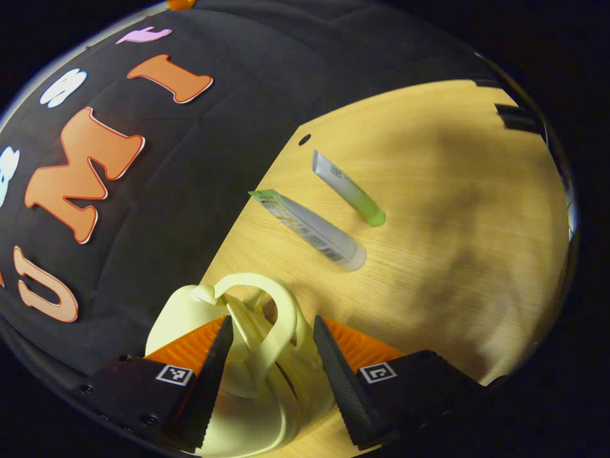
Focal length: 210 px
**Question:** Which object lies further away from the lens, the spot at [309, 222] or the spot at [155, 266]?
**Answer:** the spot at [155, 266]

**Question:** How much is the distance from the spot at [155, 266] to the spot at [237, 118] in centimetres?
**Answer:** 60.3 cm

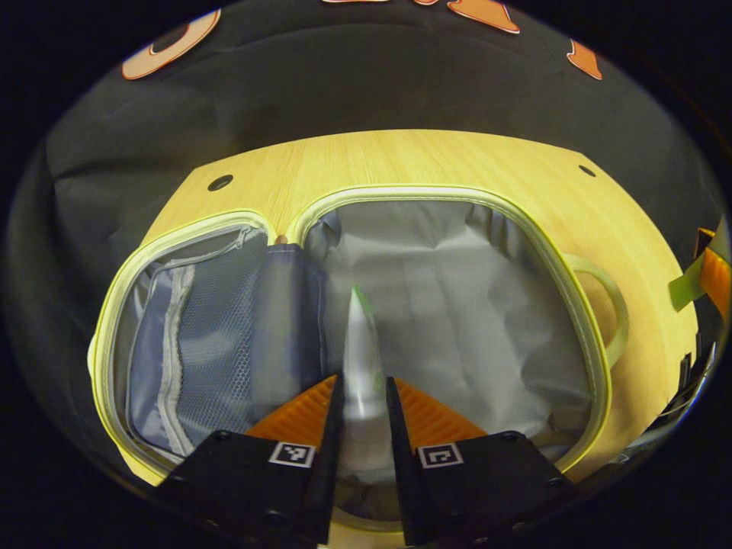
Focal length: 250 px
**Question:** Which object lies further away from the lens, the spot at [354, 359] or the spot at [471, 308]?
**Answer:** the spot at [471, 308]

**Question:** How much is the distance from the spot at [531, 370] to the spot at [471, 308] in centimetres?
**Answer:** 8.3 cm

